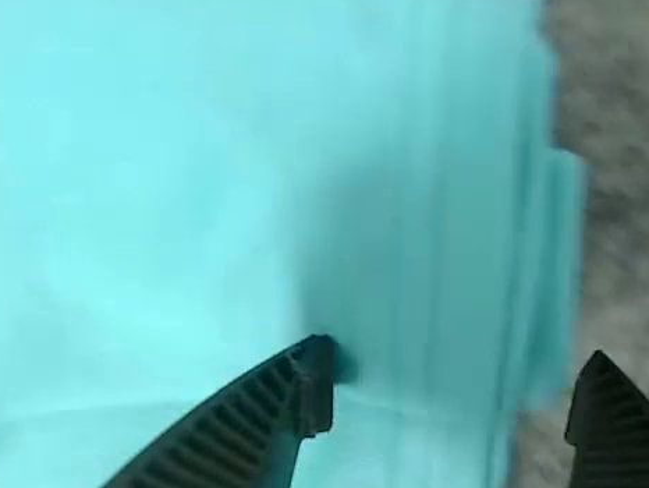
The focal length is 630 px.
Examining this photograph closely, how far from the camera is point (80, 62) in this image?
0.121 m

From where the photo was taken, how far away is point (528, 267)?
12.4 centimetres

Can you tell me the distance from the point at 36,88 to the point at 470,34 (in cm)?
8.1

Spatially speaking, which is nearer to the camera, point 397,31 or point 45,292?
point 397,31

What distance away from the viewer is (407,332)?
0.133 m

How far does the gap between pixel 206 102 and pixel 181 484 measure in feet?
0.223

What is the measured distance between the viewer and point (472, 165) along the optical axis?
11.9cm

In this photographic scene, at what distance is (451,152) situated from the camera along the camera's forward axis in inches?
4.67

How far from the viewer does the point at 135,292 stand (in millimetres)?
136

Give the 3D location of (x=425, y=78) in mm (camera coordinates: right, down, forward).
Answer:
(19, -30, 115)

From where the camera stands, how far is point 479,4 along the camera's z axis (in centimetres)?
11.3

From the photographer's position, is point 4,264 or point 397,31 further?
point 4,264

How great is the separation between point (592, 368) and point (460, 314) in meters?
0.028

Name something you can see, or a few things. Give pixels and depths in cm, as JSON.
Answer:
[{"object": "teal shirt", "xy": [167, 186], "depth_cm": 12.8}]

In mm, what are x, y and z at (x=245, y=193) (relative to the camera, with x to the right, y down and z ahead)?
(-16, -10, 126)

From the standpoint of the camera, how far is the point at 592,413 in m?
0.100

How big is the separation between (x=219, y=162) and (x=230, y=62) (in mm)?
19
